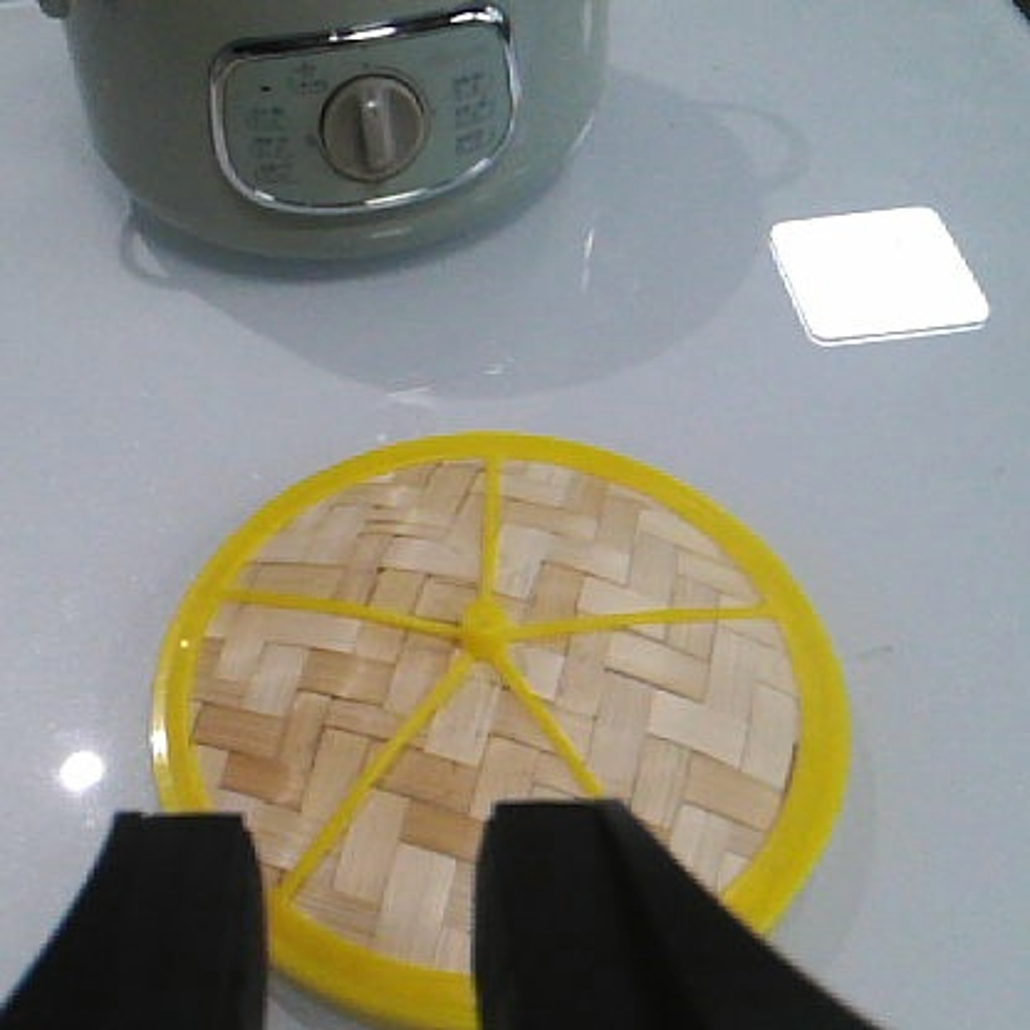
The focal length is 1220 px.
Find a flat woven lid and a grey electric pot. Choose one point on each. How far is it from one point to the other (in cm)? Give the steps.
Flat woven lid: at (506, 709), depth ≈ 37.2 cm
Grey electric pot: at (345, 112), depth ≈ 46.6 cm
Offset in the image plane ≈ 22.2 cm
Depth offset = 46.6 - 37.2 = 9.4 cm
Straight-line distance = √(offset in the image plane² + depth offset²) = √(22.2² + 9.4²) = 24.1 cm
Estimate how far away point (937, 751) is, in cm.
38.8
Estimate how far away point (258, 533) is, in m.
0.440
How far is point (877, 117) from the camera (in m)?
0.589
